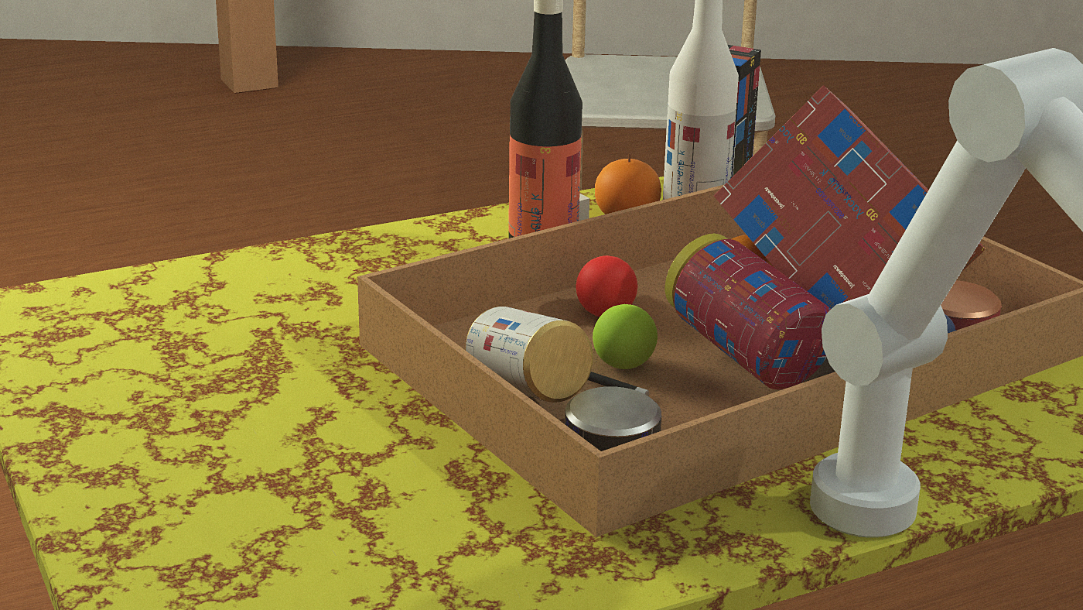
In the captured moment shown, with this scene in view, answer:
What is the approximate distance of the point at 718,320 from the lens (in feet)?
4.838

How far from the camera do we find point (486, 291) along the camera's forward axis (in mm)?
1691

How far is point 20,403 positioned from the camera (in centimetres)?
151.5

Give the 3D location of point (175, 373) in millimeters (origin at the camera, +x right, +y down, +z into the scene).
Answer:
(-349, 65, 1573)

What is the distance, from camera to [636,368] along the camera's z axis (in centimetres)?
159.3

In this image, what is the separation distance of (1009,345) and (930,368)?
0.108 meters

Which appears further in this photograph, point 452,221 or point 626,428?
point 452,221

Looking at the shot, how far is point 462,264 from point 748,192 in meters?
0.296

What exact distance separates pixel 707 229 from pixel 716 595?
646mm

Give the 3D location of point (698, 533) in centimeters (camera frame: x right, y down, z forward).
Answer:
(12.8, 18.6, 134.5)

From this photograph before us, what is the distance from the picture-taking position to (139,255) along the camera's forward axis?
3818 millimetres

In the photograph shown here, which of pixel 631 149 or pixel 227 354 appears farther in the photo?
pixel 631 149

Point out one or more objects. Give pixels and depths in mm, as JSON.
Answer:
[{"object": "bottle", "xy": [544, 132], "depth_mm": 1706}]

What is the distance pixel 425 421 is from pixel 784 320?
13.27 inches

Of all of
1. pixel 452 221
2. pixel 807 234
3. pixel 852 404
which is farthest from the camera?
pixel 452 221

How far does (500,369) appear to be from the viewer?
148.7cm

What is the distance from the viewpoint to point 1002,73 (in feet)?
3.616

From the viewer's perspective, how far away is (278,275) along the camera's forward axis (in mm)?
1775
